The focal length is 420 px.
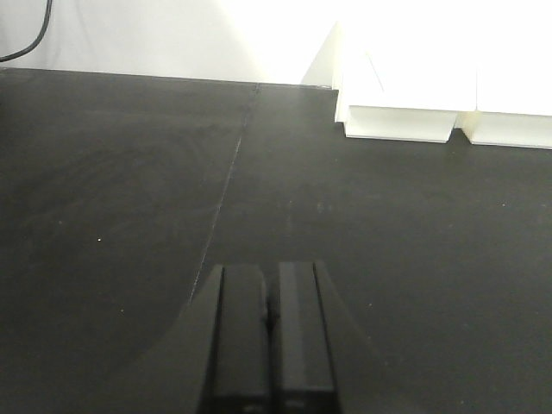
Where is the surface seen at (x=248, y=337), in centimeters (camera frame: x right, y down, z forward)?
(-0.4, 3.0, 8.4)

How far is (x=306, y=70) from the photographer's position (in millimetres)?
724

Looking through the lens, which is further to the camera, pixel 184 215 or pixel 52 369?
pixel 184 215

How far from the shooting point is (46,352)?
10.78 inches

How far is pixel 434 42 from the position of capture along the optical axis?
631mm

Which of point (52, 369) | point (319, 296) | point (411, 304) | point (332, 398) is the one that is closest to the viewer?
point (332, 398)

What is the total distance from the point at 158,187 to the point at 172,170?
0.037 metres

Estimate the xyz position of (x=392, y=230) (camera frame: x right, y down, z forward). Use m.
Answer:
(0.115, 0.039, 0.392)

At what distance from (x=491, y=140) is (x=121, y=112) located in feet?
1.603

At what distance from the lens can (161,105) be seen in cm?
62.4

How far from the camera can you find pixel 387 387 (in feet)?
0.221

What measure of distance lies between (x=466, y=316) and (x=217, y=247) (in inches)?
7.77

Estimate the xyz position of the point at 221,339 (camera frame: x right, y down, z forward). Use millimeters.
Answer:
(-9, 30, 84)

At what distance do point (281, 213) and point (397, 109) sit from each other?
215 mm

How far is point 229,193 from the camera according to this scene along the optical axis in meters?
0.435

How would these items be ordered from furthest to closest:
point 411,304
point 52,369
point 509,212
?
point 509,212 → point 411,304 → point 52,369

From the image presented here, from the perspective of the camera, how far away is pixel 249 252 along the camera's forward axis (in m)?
0.360

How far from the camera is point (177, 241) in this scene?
368mm

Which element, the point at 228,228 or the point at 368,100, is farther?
the point at 368,100

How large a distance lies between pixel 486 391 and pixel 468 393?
0.012m

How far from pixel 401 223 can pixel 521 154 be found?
236 millimetres

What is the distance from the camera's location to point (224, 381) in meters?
0.074

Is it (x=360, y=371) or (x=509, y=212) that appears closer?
(x=360, y=371)
